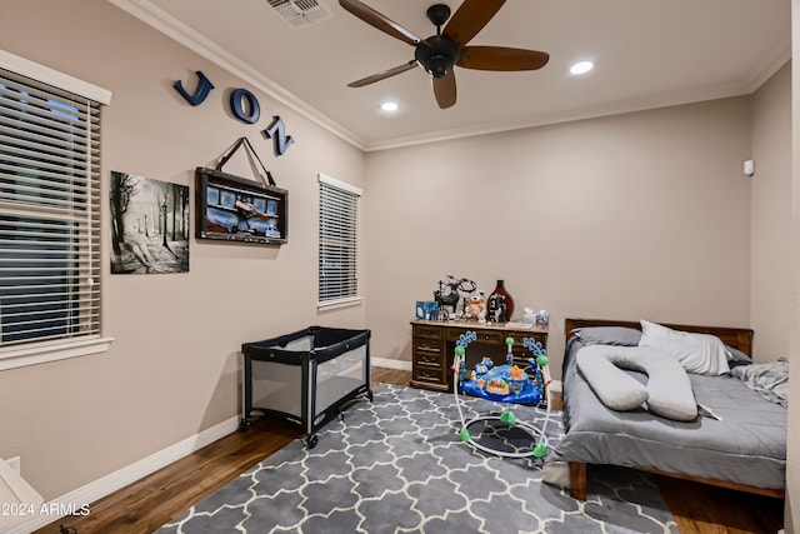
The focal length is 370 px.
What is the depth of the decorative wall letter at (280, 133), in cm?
327.5
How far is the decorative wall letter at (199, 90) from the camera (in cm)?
256.1
